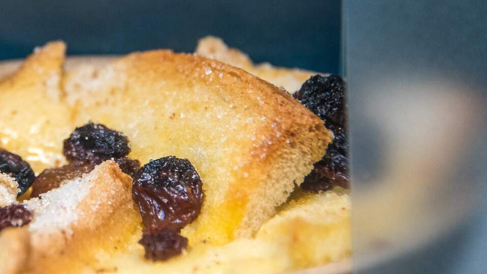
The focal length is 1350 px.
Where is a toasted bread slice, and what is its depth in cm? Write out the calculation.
Location: (211, 132)
Edge pixels: (99, 72), (299, 181)
Apparent span = √((299 - 99)² + (181 - 72)²) = 228 px
Physical span ≈ 5.3 cm
Distance from the camera = focal length · physical span / apparent span = 1350 · 5.3 / 228 = 31.4 cm
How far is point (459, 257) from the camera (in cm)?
27.0
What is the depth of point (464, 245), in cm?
27.0
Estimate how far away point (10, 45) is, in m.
0.401
